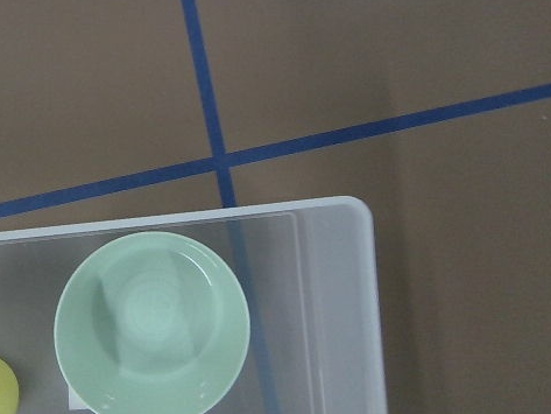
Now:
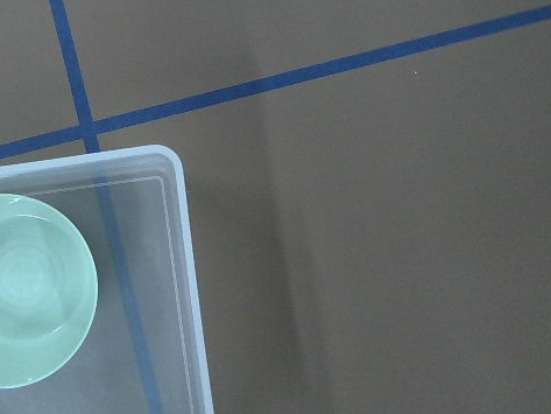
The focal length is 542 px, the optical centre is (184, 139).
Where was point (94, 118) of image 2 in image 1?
[228, 150]
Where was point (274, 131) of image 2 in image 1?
[407, 170]
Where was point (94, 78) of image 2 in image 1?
[229, 110]
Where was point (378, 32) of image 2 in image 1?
[510, 75]
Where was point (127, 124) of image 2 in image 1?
[261, 158]
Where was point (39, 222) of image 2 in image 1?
[173, 256]
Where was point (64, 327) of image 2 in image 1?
[194, 362]
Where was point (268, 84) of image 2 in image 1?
[402, 123]
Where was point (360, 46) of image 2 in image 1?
[493, 88]
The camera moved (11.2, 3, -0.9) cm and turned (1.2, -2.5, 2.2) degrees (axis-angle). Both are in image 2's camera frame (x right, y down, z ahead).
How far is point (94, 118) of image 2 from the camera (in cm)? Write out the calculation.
Same point in image 1: (228, 150)
Lens distortion: small
With the camera's turn undone = (228, 150) rotated by (-1.2, 2.5, -2.2) degrees = (253, 159)
Disparity in x = 253 − 94 = 159 px
Pixels from centre = 253 − 184 = 69 px
Depth = (focal length × move right − pixels from centre × move ahead) / disparity = (542 × 11.2 − 69 × (-0.9)) / 159 = (6070.4 − (-62.1)) / 159 = 6132.5 / 159 = 38.6 cm
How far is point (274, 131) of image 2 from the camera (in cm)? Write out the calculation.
Same point in image 1: (407, 170)
Lens distortion: small
With the camera's turn undone = (407, 170) rotated by (-1.2, 2.5, -2.2) degrees = (437, 173)
Disparity in x = 437 − 274 = 163 px
Pixels from centre = 437 − 184 = 253 px
Depth = (focal length × move right − pixels from centre × move ahead) / disparity = (542 × 11.2 − 253 × (-0.9)) / 163 = (6070.4 − (-227.7)) / 163 = 6298.1 / 163 = 38.6 cm
